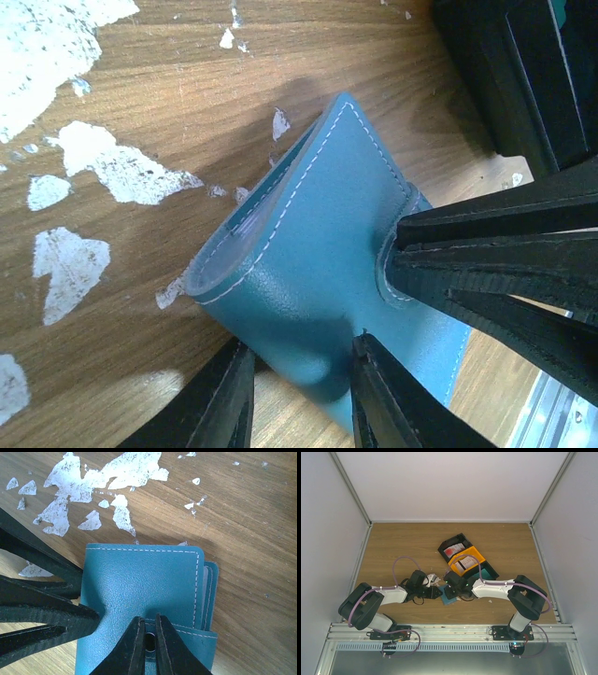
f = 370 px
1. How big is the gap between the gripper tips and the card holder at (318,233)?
1.3 in
